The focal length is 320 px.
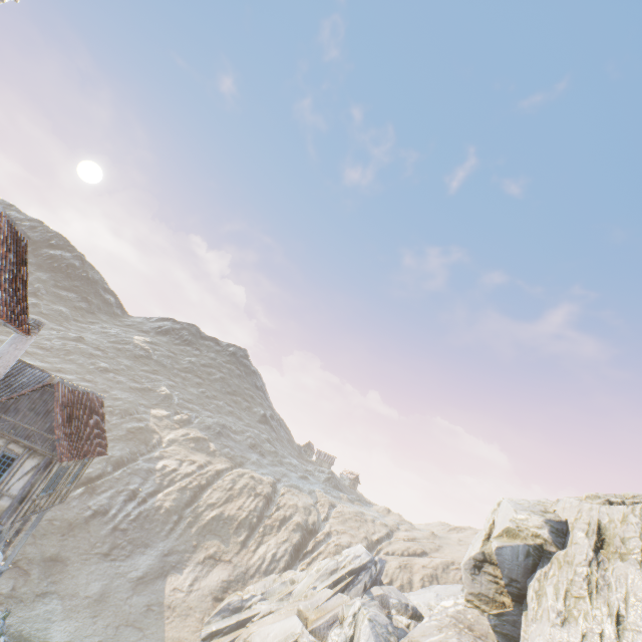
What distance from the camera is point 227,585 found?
33.4m

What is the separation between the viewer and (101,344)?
79250 mm

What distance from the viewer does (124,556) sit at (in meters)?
32.1

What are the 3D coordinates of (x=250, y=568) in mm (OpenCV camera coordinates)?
(-8055, 28165, 36562)

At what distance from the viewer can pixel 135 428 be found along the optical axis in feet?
172

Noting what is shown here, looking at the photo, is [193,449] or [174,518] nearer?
[174,518]

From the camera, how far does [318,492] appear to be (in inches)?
2532

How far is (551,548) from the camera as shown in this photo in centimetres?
2112

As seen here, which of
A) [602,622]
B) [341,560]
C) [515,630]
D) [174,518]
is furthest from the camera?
[174,518]

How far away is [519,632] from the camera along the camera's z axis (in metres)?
20.4

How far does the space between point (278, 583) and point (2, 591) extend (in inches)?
901

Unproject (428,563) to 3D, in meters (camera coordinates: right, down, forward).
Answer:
(14.56, 32.71, 43.34)

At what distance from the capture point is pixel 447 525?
2810 inches

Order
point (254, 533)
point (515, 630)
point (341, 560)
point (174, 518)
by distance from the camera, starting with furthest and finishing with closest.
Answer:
1. point (254, 533)
2. point (174, 518)
3. point (341, 560)
4. point (515, 630)

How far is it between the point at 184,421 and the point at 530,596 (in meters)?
62.1

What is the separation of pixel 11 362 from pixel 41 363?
53107 mm

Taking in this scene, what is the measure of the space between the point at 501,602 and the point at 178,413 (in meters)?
63.3

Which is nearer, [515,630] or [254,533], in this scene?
[515,630]

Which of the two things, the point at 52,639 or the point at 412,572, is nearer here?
the point at 52,639

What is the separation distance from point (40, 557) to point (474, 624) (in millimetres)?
35586

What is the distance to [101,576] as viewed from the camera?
29094 millimetres

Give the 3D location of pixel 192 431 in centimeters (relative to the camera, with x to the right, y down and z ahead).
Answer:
(-2556, 2198, 6366)

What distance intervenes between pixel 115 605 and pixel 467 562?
2943cm
